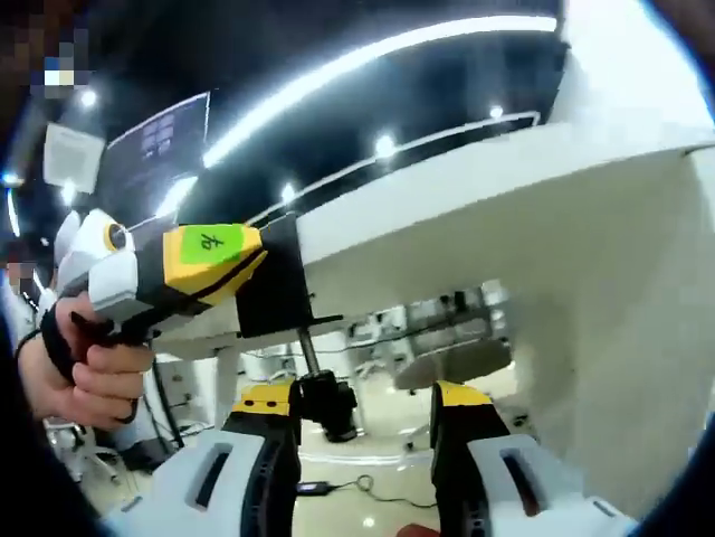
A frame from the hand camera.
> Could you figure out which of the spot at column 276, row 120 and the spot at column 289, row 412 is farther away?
The spot at column 276, row 120
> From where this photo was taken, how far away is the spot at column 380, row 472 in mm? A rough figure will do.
749 millimeters
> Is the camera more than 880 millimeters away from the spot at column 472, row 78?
Yes
